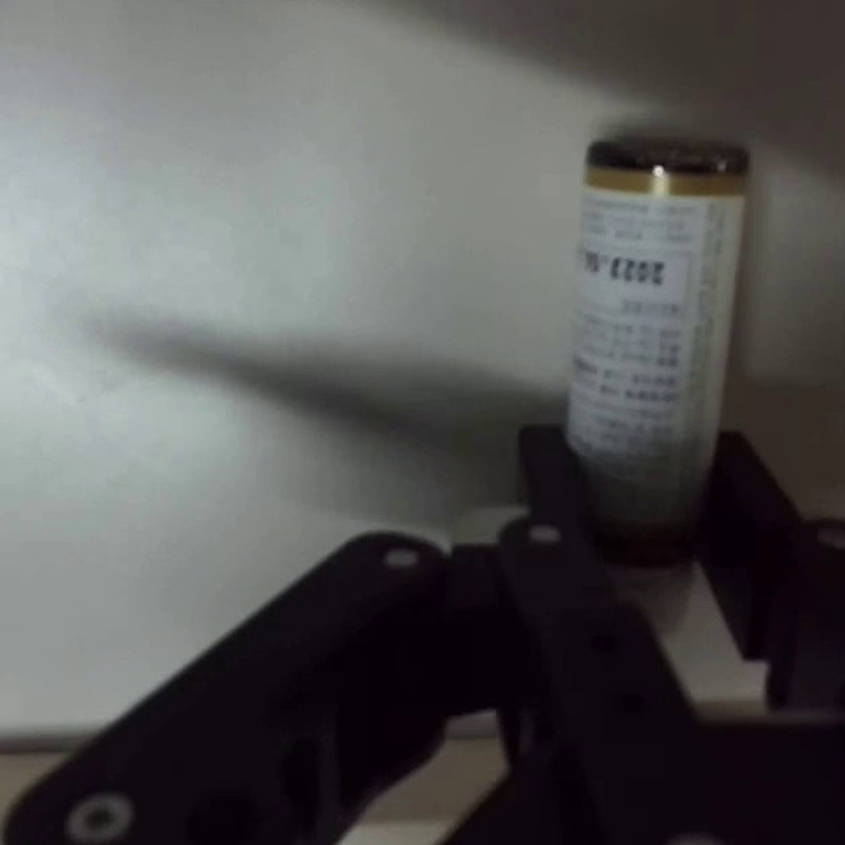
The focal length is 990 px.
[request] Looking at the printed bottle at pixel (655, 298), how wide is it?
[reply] Just about 23 millimeters.
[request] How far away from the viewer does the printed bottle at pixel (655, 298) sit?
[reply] I'd estimate 143 millimeters.
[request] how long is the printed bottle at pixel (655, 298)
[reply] 61 millimeters, roughly.
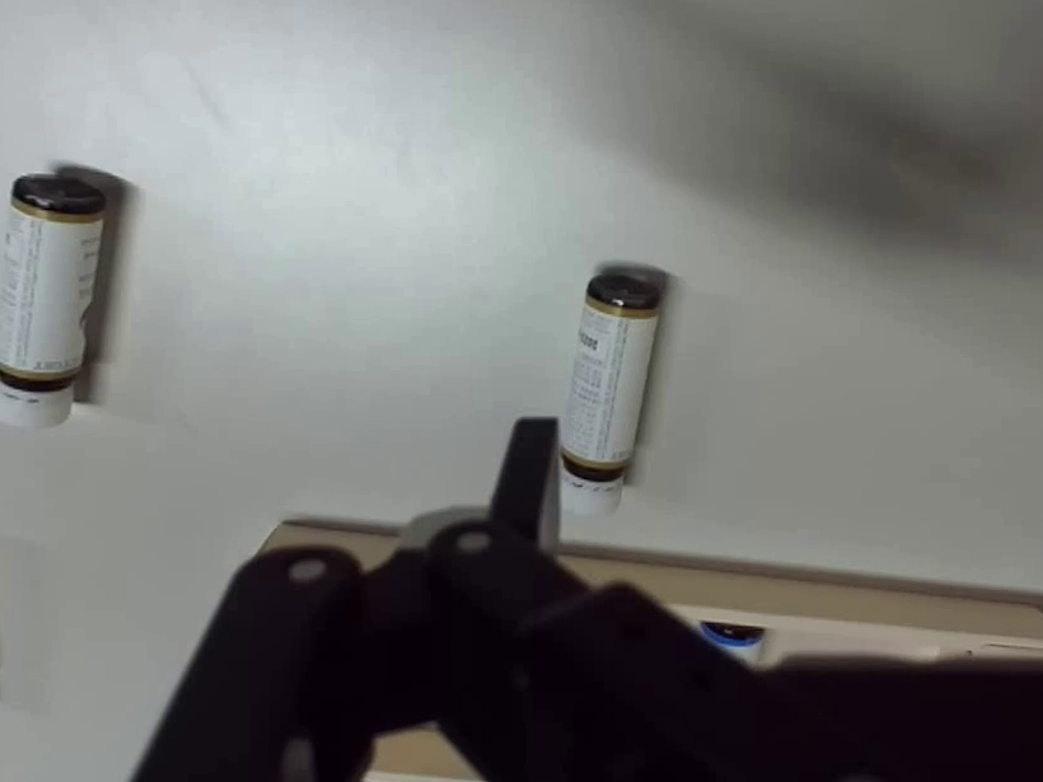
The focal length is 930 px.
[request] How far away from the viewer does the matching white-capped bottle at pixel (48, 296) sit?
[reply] I'd estimate 278 millimeters.
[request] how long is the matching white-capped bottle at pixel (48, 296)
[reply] 80 millimeters, roughly.
